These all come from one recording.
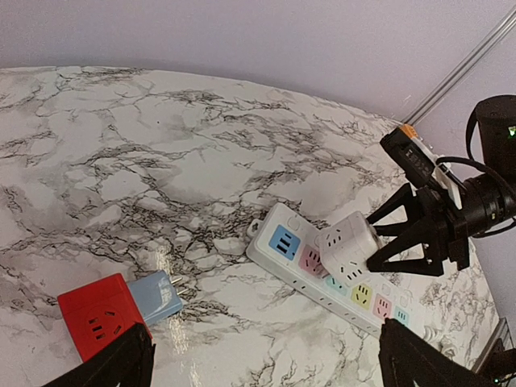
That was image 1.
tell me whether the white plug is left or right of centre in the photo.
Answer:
right
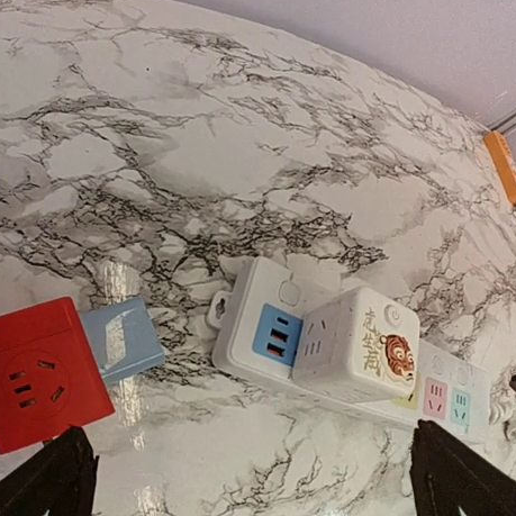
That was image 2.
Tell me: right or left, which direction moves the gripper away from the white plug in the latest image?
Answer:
left
